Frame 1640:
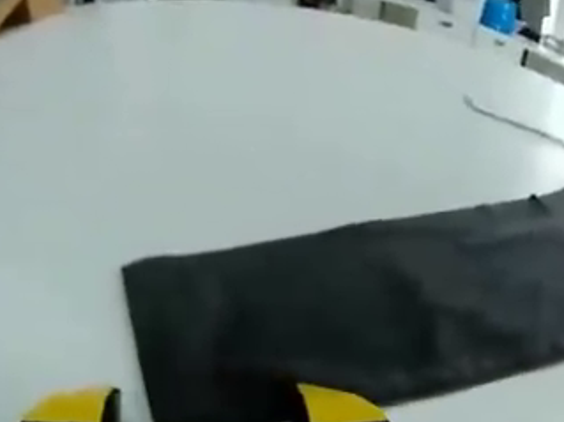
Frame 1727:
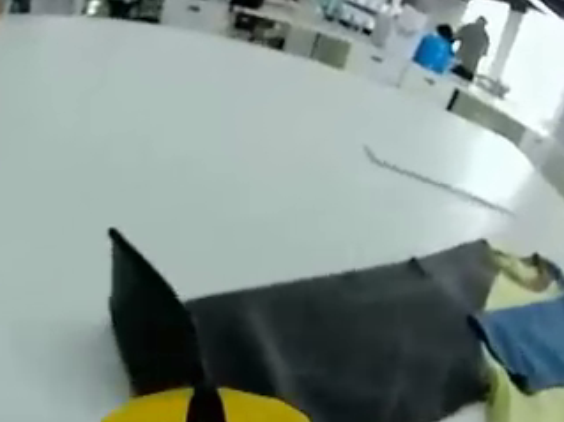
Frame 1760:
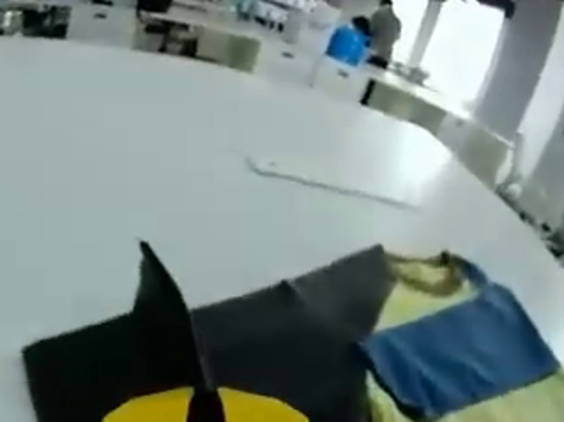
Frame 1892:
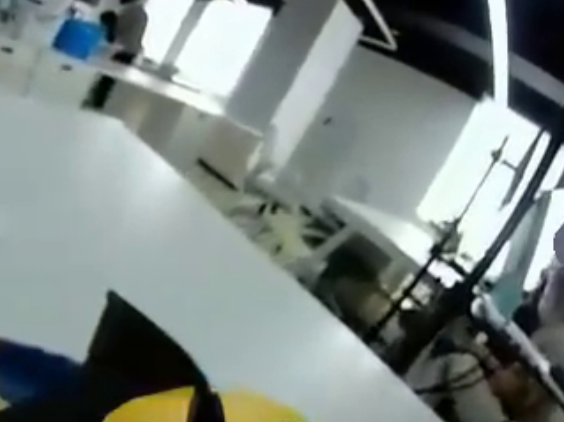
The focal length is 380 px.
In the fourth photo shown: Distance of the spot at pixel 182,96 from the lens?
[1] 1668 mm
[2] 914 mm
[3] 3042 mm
3
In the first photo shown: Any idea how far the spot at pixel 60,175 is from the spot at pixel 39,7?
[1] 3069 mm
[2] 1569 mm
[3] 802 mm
3
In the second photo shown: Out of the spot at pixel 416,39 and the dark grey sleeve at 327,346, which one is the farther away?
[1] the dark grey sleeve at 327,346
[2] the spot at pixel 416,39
2
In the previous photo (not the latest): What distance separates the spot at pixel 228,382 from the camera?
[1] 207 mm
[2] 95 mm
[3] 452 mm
1
